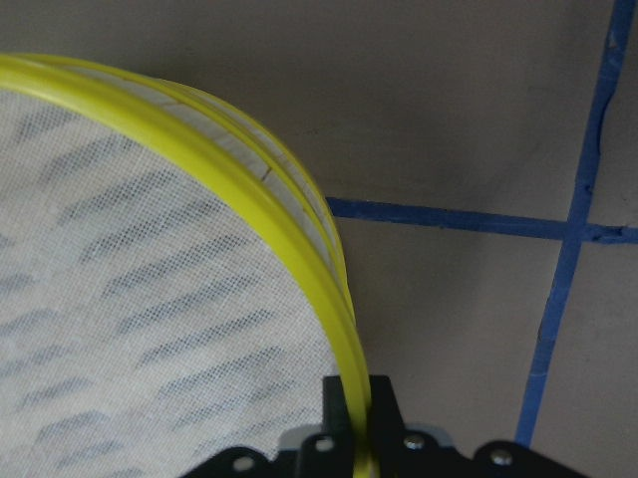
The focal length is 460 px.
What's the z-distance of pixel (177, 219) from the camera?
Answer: 15.6 cm
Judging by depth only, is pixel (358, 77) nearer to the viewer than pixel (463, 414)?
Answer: yes
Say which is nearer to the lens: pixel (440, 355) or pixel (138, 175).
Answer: pixel (138, 175)
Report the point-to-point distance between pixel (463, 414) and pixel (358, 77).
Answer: 19.9 cm
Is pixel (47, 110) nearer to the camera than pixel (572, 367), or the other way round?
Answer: pixel (47, 110)
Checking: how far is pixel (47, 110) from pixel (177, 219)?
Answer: 5.1 cm
